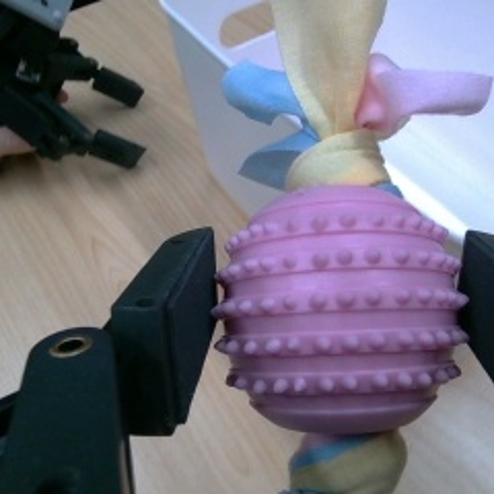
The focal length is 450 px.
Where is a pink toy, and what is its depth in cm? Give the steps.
Location: (336, 309)
Endpoints: (340, 186), (340, 433)
Span in the image = 433 - 186 = 247 px
Actual span ~ 4.5 cm
Distance = focal length * actual span / span in the image = 450 * 4.5 / 247 = 8.2 cm
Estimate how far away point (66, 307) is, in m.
0.30
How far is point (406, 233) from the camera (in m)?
0.08
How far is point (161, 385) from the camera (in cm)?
7.1
